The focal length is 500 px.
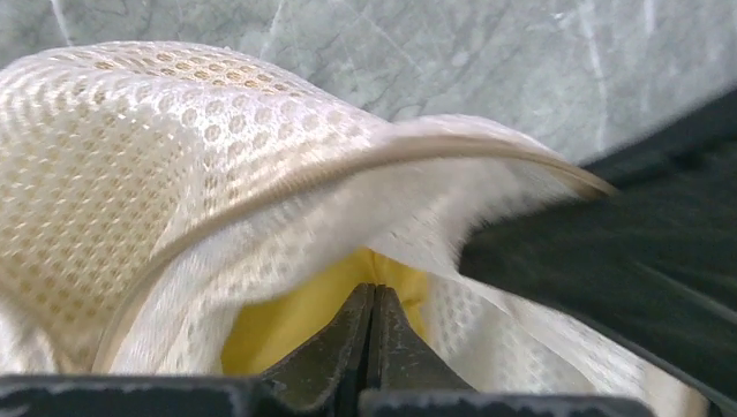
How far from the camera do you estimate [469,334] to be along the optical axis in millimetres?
149

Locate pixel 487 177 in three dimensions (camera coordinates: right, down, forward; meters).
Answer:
(0.023, -0.006, 0.095)

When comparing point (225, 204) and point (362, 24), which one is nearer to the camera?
point (225, 204)

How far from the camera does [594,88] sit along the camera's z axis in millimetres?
254

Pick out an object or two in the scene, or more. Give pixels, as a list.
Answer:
- yellow bra [279, 327]
- mesh lid [141, 166]

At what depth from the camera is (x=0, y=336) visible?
0.121 metres

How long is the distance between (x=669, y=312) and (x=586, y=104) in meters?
0.190

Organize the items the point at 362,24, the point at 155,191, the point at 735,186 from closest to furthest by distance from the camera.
the point at 735,186 → the point at 155,191 → the point at 362,24

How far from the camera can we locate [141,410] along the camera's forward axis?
0.033 m

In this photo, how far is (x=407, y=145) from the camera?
0.086 meters

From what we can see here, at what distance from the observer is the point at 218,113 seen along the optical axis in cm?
10.1

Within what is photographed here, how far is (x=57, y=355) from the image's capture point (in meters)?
0.126

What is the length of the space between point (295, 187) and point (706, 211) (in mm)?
68

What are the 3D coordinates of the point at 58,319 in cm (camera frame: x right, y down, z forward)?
(-7.8, 2.8, 12.8)

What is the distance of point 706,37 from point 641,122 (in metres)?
0.076

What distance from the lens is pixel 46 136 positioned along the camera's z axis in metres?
0.116

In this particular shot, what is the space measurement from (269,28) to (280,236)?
0.125 m

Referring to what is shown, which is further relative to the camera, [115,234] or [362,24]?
[362,24]
